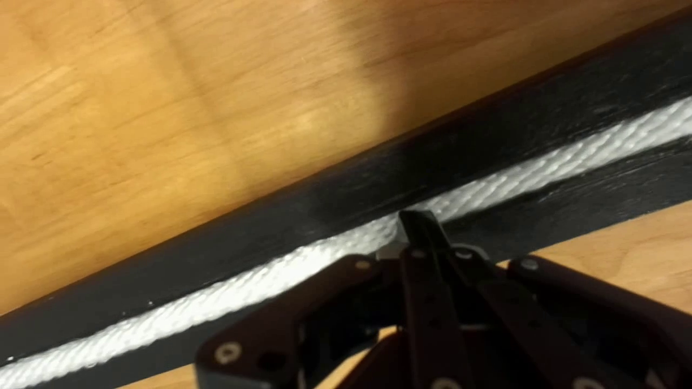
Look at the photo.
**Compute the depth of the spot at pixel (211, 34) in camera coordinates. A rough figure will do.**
~8 inches

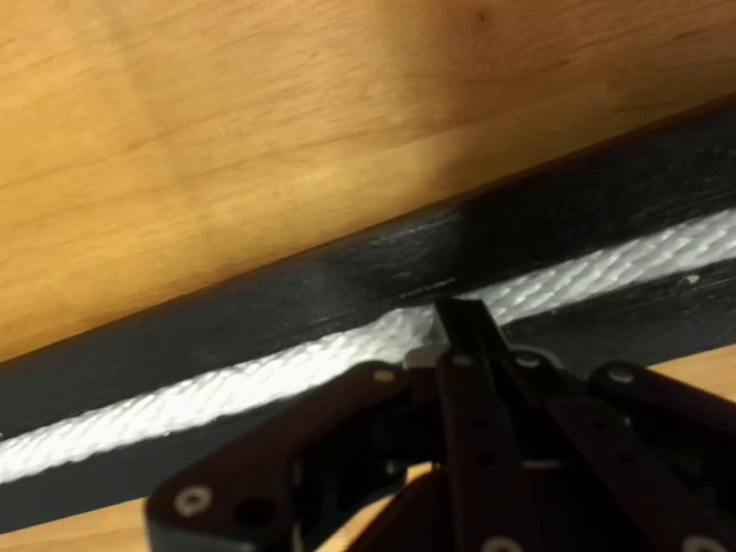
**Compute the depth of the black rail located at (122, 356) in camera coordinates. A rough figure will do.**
~8 inches

